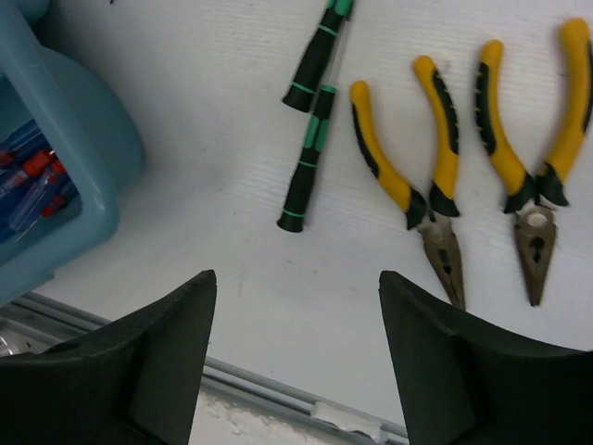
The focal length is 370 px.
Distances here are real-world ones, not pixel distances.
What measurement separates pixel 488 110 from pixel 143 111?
0.770ft

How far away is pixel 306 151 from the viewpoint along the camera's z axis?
0.778 feet

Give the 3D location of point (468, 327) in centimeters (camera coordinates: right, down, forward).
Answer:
(4.0, 2.4, 8.6)

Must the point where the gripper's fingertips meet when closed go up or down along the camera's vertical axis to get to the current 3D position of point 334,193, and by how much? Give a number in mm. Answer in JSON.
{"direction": "up", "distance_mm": 45}

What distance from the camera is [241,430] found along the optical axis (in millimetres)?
337

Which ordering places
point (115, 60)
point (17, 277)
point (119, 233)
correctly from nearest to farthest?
point (17, 277) → point (115, 60) → point (119, 233)

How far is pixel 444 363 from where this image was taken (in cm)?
8.4

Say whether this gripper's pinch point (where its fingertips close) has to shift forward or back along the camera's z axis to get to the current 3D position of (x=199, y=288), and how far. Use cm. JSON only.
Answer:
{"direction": "back", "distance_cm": 2.2}

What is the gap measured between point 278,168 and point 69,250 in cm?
13.9

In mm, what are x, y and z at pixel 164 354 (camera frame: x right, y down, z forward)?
(-36, 34, 94)

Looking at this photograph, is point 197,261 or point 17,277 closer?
point 17,277

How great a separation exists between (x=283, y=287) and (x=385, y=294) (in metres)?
0.155

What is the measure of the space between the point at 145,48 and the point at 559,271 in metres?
0.315

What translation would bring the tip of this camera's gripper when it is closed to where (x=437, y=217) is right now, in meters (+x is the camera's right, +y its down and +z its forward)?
(0.087, -0.028, 0.077)

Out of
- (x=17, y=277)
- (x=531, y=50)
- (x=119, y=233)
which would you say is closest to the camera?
(x=531, y=50)

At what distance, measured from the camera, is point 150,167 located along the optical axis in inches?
11.23

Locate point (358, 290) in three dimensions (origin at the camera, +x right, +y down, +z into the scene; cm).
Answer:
(4.2, 4.8, 26.9)

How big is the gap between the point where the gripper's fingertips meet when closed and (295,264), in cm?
12.8

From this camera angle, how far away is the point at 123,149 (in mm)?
245

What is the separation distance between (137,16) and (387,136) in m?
0.192

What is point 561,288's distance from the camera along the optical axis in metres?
0.229

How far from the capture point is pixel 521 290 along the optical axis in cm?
23.6

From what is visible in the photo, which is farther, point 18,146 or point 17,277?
point 18,146

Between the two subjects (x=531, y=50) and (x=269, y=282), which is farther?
(x=269, y=282)

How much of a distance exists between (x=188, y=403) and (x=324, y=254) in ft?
0.544

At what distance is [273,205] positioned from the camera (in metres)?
0.266

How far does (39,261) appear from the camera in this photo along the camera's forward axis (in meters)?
0.217
